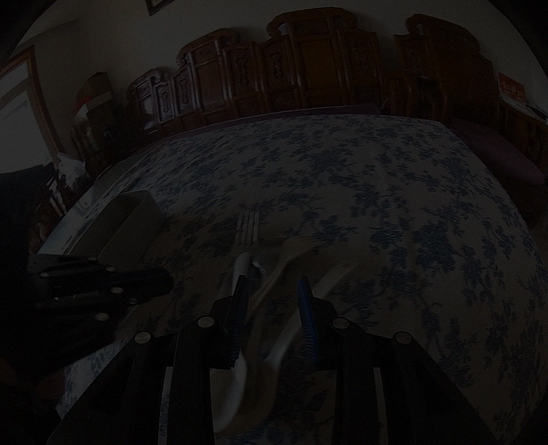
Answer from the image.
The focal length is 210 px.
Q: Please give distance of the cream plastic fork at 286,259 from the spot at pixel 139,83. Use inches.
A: roughly 79.6 inches
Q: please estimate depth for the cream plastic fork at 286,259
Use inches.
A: I'd say 6.8 inches.
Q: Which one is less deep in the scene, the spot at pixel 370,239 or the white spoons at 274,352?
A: Should be the white spoons at 274,352.
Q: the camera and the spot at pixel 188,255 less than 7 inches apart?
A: no
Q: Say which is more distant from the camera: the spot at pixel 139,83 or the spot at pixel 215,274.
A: It's the spot at pixel 139,83.
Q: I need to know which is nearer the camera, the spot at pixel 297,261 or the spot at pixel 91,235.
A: The spot at pixel 297,261 is closer.
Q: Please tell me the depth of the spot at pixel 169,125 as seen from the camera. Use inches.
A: Roughly 54.3 inches.
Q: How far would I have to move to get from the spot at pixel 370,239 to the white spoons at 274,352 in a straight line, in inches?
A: Straight line: 5.3 inches.
